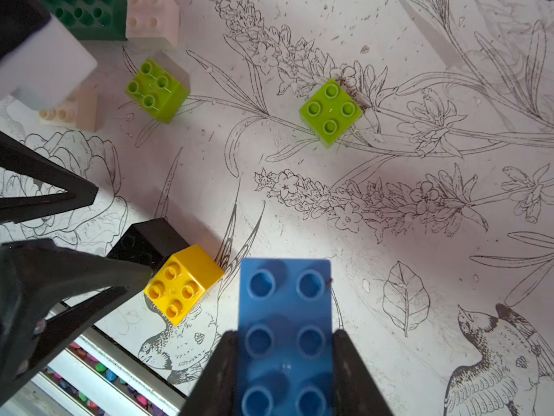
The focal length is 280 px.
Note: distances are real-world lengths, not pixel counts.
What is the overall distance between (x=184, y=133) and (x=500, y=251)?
24.8 centimetres

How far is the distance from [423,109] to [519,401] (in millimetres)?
203

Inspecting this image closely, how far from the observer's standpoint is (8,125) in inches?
9.62

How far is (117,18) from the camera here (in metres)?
0.209

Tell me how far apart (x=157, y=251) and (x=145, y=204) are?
5.8cm

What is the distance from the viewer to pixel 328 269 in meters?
0.094

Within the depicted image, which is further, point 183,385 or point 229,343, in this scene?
point 183,385

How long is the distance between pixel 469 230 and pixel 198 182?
204 millimetres

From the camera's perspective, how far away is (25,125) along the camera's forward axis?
24.2 centimetres

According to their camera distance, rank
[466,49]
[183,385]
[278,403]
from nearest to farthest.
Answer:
1. [278,403]
2. [466,49]
3. [183,385]

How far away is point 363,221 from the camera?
20.7 cm

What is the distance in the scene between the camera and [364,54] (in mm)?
200

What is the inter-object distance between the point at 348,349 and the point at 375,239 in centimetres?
13.3

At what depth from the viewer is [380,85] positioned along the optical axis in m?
0.199

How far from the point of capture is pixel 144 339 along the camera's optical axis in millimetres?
237

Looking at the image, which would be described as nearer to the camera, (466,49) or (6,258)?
(6,258)

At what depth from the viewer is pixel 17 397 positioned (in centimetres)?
25.1

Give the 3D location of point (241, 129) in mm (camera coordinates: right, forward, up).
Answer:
(-28, 216, 58)

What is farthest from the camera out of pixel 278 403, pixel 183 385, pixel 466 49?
pixel 183 385

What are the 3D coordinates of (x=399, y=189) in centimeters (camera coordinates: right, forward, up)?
(9.0, 20.2, 1.3)

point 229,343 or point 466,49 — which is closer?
point 229,343

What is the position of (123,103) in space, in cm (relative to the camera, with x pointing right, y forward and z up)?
(-12.6, 22.8, 8.1)
